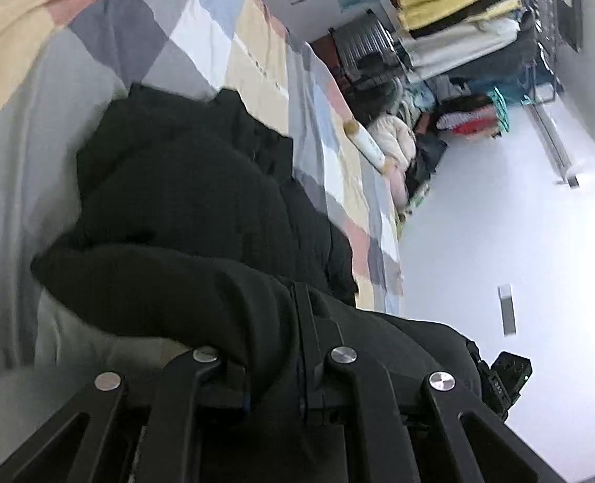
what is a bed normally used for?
it's used for sleeping or resting on.
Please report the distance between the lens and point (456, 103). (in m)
1.98 m
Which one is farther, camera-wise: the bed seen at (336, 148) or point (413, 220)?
point (413, 220)
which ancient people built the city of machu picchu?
the inca built machu picchu.
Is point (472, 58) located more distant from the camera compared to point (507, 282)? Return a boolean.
false
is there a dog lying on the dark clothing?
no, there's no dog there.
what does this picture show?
a wide-angle view of a messy room with dark clothing lying on a colorful checked bedspread, piles of clothes in the background, and black gripper parts up close.
